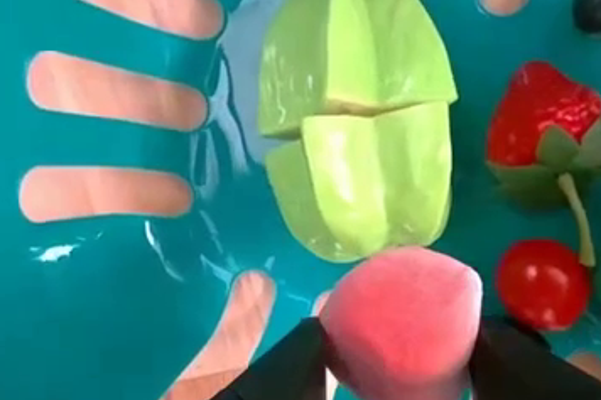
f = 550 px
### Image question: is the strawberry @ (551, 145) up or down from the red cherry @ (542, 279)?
up

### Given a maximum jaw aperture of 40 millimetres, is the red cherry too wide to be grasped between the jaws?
no

